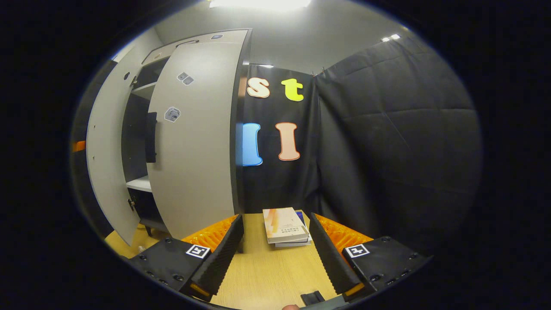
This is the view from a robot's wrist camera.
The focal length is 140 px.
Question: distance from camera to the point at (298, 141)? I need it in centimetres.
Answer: Looks like 102.8 cm.

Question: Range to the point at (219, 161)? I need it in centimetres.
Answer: Its depth is about 36.5 cm.

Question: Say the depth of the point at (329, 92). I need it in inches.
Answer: Estimated at 36.5 in.

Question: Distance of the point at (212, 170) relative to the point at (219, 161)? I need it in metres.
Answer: Close to 0.038 m.

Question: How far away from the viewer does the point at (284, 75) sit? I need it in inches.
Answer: Somewhere near 40.3 in.

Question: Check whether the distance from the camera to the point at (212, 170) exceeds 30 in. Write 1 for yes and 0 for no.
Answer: 0

